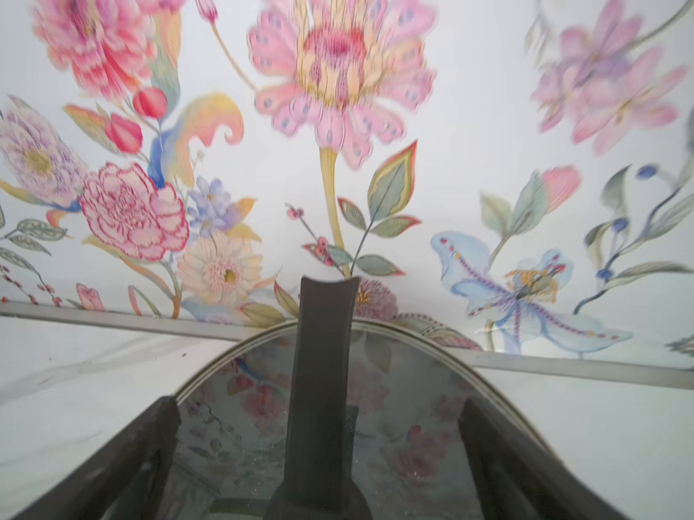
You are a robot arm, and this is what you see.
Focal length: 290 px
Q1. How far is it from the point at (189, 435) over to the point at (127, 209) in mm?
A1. 262 mm

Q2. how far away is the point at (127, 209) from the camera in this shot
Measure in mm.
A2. 332 mm

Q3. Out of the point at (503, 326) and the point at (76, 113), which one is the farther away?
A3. the point at (503, 326)

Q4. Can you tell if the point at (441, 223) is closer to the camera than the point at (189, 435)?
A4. no

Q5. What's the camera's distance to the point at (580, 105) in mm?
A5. 232 mm

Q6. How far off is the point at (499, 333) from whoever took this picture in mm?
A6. 377 mm

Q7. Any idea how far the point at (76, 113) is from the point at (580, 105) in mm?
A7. 451 mm

